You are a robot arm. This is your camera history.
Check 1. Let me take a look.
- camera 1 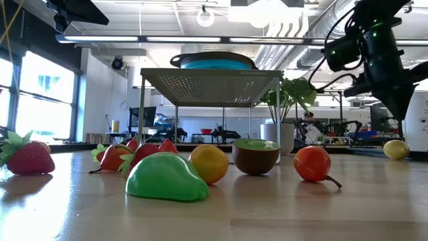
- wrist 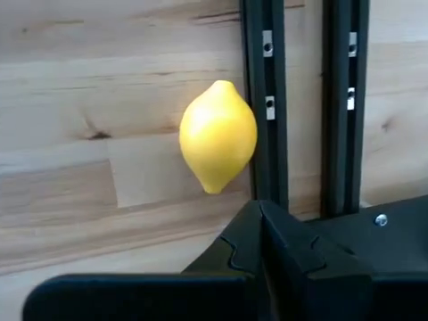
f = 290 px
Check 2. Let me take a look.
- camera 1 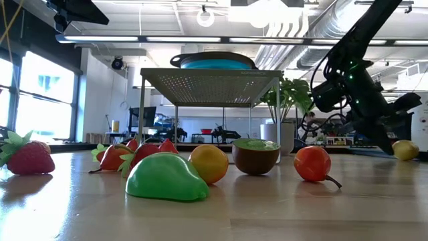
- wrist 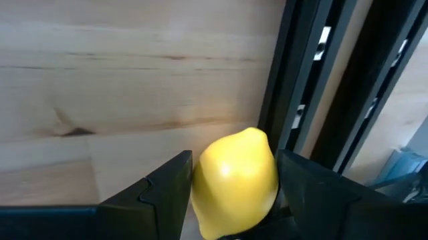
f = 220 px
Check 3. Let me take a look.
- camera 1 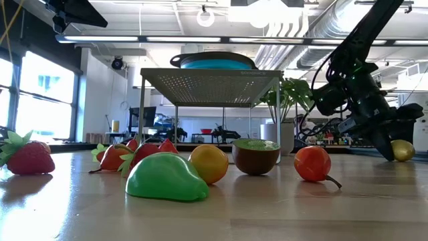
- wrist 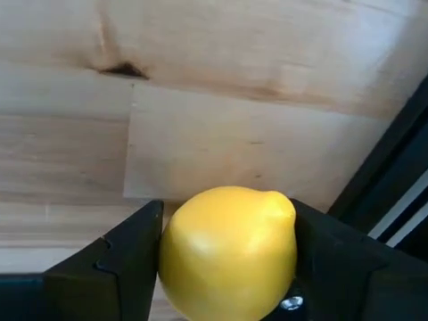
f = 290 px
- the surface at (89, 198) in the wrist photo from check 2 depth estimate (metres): 0.114
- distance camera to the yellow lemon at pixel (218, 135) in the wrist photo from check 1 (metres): 0.153
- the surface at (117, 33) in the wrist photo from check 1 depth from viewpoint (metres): 0.160
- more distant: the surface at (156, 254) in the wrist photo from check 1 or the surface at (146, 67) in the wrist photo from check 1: surface at (156, 254) in the wrist photo from check 1
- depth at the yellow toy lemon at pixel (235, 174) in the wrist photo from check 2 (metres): 0.100
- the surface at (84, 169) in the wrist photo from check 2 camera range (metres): 0.104
